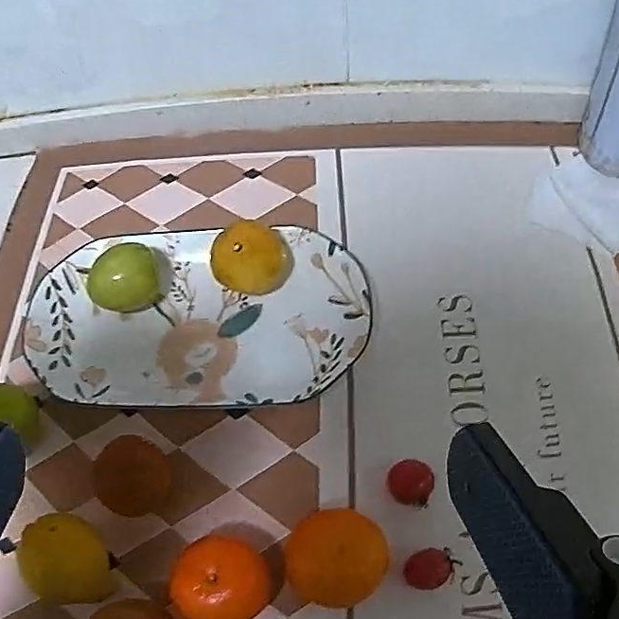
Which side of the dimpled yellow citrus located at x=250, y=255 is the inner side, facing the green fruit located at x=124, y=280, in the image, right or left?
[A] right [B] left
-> [B] left
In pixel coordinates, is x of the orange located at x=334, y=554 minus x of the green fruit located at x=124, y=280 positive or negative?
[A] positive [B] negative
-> [A] positive
